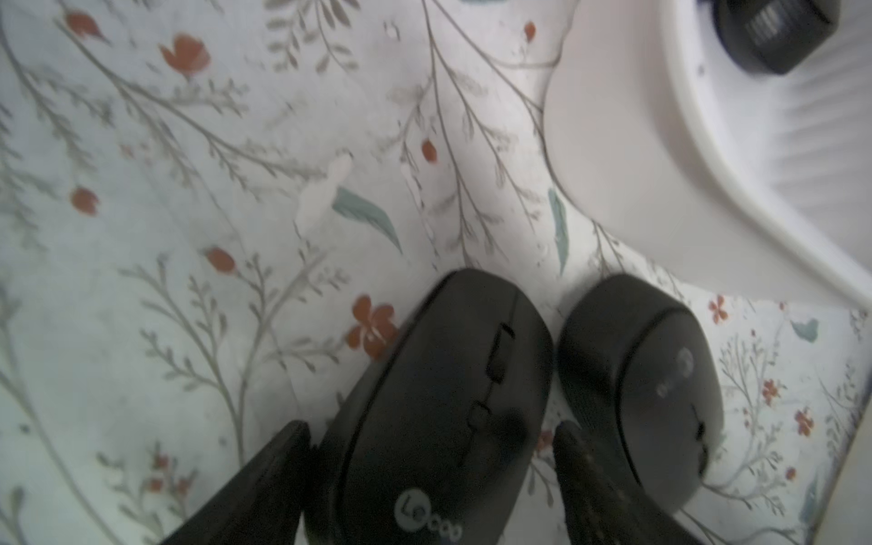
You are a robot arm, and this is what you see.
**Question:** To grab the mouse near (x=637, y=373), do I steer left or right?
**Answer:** Right

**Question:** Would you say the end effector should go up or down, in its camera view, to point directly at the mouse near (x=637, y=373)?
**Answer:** Up

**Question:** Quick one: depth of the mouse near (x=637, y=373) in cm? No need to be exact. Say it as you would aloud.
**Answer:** Ten centimetres

